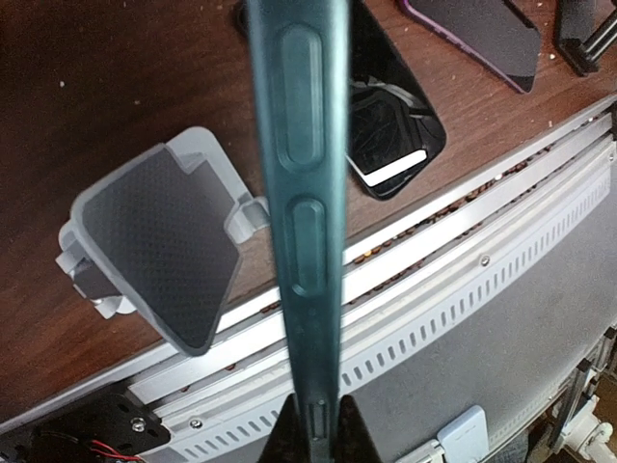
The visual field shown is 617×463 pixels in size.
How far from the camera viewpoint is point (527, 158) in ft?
0.837

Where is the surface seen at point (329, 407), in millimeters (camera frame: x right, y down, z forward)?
(3, 37, 67)

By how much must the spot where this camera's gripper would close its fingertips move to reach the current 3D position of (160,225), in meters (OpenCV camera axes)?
(-0.055, -0.059, 0.011)

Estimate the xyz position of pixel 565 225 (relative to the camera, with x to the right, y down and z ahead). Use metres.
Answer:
(0.283, -0.019, 0.296)

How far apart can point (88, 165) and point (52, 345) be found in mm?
131

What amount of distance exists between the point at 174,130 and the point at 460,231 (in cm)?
21.6

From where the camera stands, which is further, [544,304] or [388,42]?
[544,304]

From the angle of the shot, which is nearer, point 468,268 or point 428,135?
point 428,135

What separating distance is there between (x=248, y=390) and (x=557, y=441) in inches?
35.86

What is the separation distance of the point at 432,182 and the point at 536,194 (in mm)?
137

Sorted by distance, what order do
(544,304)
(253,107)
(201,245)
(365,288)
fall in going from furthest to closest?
(544,304) → (365,288) → (253,107) → (201,245)

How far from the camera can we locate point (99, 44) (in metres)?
0.126

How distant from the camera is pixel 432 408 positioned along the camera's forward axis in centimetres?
31.5

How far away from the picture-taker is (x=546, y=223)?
0.920ft

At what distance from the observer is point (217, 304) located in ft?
0.384

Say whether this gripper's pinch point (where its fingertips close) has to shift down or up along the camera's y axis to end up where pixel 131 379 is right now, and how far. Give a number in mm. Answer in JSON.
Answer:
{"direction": "down", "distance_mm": 46}

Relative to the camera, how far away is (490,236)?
256mm

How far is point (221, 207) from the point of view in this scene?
0.151 m

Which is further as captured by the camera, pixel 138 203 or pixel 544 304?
pixel 544 304

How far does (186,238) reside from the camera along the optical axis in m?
0.115

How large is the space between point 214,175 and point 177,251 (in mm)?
61

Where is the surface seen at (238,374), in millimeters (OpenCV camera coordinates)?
(-58, 97, 219)

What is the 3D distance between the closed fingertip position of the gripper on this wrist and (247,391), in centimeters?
15.5

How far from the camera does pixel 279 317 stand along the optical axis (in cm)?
21.4

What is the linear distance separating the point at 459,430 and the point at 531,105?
372mm

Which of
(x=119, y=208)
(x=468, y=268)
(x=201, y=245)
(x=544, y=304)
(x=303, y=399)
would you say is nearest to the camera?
(x=303, y=399)

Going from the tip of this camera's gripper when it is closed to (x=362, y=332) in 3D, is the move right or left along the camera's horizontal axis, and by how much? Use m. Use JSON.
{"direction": "right", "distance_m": 0.033}
